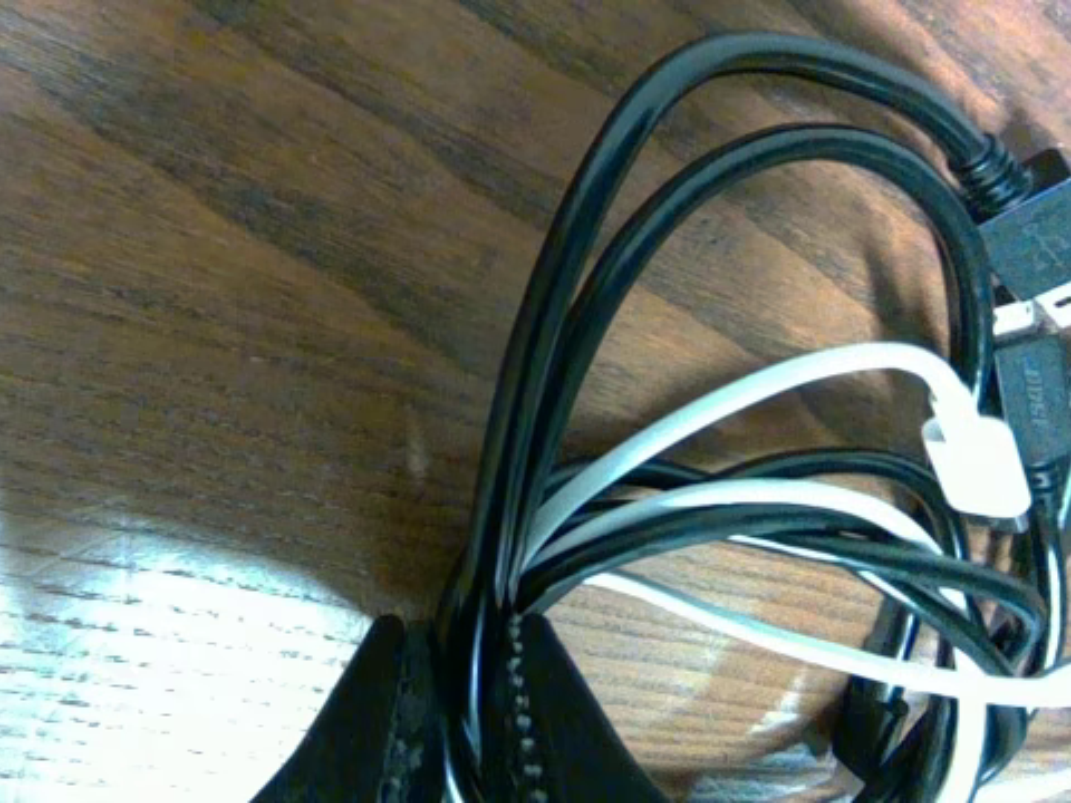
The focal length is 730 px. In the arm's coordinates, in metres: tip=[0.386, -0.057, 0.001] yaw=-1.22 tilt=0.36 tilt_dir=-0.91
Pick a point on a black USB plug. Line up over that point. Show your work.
Black USB plug: pixel (1056, 246)
Where the gripper would land: (432, 607)
Error right in the image ≈ 0.093 m
Error up in the image ≈ 0.050 m
Image right, in the arm's axes = (cos(yaw), sin(yaw)) = (cos(-1.22), sin(-1.22)) = (0.344, -0.939)
Image up, in the arm's axes = (-sin(yaw), cos(yaw)) = (0.939, 0.344)
Move = error right × image right + error up × image up = 0.093 × (0.344, -0.939) + 0.050 × (0.939, 0.344) = (0.079, -0.070) m
New position = tip + move = (0.386, -0.057) + (0.079, -0.070) = (0.465, -0.127) m
Distance to move = √(0.079² + (-0.070)²) = 0.106 m
Lined up already (within 0.02 m)? 0.106 ≥ 0.02, so no
